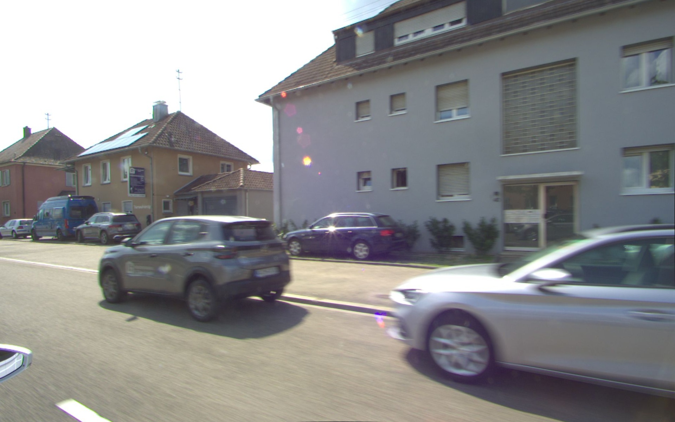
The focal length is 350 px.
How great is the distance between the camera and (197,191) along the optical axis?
20.9 metres

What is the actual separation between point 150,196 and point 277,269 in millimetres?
19647

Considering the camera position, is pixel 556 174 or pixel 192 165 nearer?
pixel 556 174

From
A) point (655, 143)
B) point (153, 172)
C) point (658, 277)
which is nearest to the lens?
point (658, 277)

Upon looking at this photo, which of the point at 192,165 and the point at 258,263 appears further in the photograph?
the point at 192,165

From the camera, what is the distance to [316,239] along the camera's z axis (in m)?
11.7

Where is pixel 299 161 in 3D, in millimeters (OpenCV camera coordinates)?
(-1753, -2450, 15679)

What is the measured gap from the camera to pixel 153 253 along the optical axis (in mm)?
5849

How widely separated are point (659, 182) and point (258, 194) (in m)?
17.0

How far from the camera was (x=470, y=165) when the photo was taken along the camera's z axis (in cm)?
1182

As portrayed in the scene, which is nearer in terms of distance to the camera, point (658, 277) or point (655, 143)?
point (658, 277)

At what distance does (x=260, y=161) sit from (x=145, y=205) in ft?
31.1

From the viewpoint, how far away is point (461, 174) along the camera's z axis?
12.3m

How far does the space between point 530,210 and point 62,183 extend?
140ft

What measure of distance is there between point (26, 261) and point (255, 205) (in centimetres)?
1005

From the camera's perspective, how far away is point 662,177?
9.54 meters

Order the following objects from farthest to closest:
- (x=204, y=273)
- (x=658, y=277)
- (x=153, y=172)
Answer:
(x=153, y=172), (x=204, y=273), (x=658, y=277)

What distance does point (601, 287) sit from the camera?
3974 millimetres

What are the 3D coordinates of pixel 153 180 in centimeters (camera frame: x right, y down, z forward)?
(-1164, -225, 2176)

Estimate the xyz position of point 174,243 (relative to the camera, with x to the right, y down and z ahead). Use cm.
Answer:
(-268, 42, 566)

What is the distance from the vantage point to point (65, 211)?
71.2 ft

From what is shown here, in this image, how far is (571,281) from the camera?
160 inches

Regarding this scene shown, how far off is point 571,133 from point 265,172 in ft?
56.6
